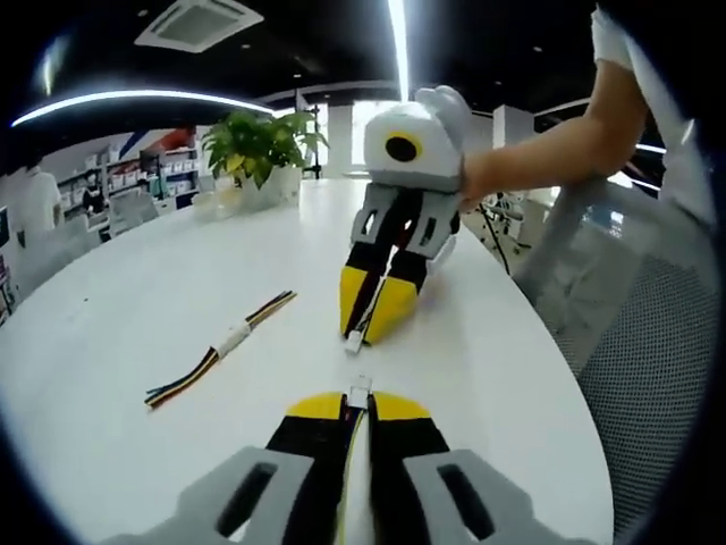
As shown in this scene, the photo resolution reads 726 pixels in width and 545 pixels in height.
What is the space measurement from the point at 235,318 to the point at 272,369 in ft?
0.24

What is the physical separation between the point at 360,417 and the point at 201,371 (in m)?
0.11

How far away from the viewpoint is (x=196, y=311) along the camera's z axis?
194 mm

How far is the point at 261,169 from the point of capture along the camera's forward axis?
56.0 centimetres

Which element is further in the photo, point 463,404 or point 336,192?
point 336,192

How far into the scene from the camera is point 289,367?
0.15 metres

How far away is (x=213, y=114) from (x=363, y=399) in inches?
269.85

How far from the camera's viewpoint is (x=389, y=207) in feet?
0.63

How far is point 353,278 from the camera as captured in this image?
17.4 cm

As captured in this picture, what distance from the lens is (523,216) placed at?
2745mm

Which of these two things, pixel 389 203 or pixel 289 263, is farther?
pixel 289 263

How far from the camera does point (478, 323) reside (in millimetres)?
189

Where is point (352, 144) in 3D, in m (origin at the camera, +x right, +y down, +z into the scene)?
(-0.165, -3.152, 4.871)

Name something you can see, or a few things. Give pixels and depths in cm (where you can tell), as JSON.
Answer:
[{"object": "white round table", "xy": [136, 284]}, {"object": "potted plant", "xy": [255, 148], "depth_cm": 54.1}, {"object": "small white connector", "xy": [360, 395], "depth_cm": 12.3}]

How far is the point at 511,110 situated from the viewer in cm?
321.1

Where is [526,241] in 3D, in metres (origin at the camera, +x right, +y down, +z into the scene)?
(2.539, -0.617, 2.948)

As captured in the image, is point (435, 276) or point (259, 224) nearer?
point (435, 276)

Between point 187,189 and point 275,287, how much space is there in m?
6.32
